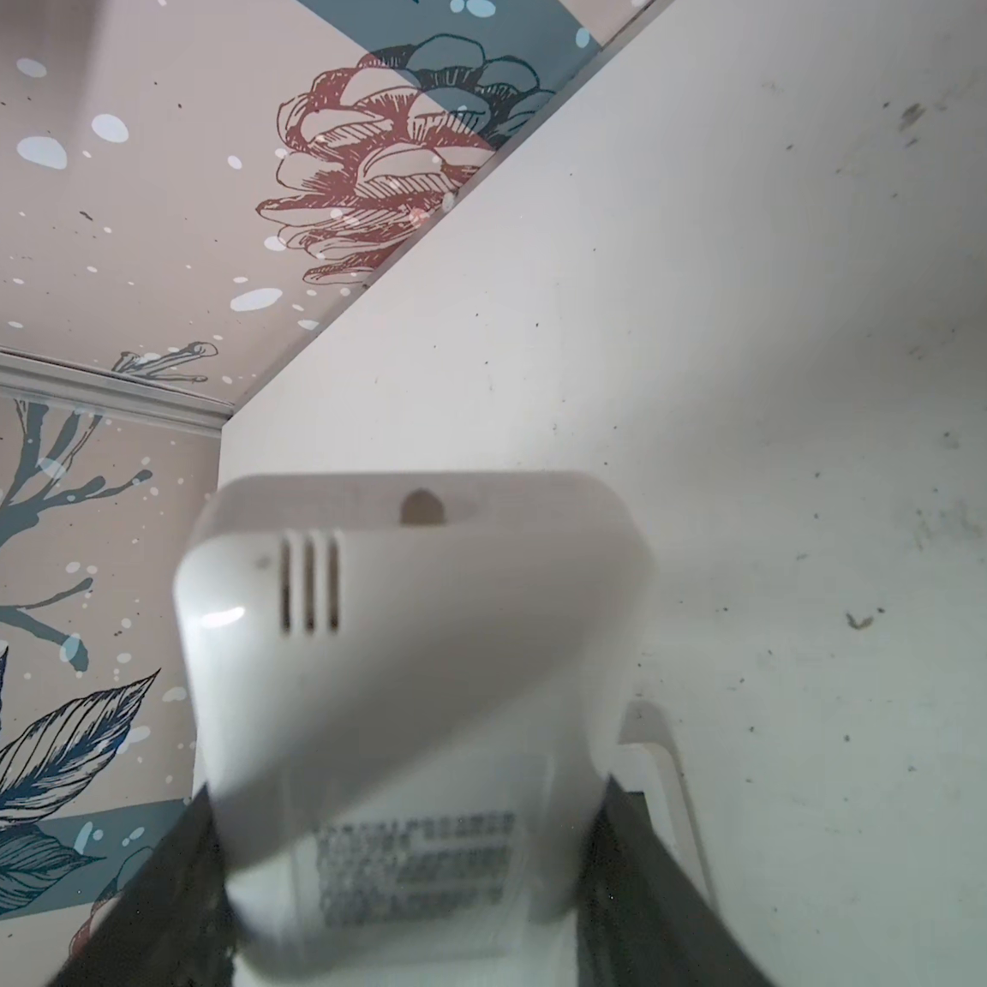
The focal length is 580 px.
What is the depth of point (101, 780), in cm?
66.5
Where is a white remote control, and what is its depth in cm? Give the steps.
Pixel: (393, 671)
Edges: (197, 728), (620, 721)
Size in pixels = √((620 - 197)² + (728 - 721)²) = 423 px
Actual size ≈ 5.0 cm
Depth = focal length × actual size / size in pixels = 580 × 5.0 / 423 = 6.9 cm
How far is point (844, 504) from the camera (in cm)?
18.4
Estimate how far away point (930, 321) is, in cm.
17.3
